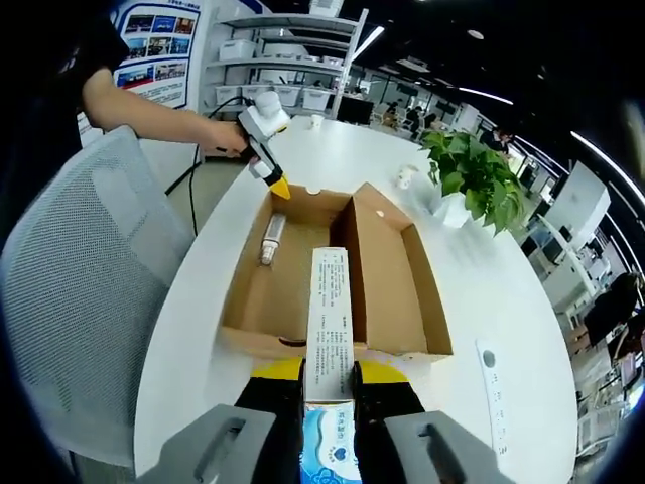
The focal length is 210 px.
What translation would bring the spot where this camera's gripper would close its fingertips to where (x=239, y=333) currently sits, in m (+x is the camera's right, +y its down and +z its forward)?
(-0.099, 0.015, 0.056)

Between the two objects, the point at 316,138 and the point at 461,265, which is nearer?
the point at 461,265

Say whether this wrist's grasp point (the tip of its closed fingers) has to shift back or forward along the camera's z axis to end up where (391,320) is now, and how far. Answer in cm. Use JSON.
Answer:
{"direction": "forward", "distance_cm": 13.4}

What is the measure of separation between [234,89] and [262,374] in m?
2.56

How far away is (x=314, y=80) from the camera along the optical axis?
3693mm

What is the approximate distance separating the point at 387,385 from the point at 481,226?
2.897ft

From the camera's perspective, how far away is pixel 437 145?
507mm

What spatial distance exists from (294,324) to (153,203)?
30.9 cm

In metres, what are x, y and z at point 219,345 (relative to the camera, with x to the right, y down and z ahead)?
(-0.153, 0.117, 0.248)

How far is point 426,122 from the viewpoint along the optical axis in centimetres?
478.7

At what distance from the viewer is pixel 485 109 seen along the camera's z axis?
12.349ft

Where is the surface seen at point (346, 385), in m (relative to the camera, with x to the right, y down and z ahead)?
(0.008, 0.066, 0.099)

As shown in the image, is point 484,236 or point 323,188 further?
point 484,236

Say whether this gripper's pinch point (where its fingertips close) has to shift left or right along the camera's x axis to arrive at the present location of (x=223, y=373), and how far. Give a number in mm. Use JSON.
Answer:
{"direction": "left", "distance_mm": 151}

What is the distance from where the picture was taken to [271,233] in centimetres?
36.7

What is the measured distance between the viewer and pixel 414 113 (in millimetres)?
4728

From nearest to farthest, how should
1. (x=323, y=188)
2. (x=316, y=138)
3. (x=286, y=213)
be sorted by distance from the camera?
(x=286, y=213) < (x=323, y=188) < (x=316, y=138)

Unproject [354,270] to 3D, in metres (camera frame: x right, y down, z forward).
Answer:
(0.033, 0.015, 0.295)

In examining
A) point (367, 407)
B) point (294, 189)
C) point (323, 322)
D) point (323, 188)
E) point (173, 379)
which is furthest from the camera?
point (323, 188)

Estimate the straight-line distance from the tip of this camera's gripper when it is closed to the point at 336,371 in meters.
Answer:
0.03

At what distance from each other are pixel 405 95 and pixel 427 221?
6.24 metres

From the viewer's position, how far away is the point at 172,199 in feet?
5.10

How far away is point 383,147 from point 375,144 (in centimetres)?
4.9

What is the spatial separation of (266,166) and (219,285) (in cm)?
21.3

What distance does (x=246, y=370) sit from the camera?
0.24 metres

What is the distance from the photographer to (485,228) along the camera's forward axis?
71.2cm
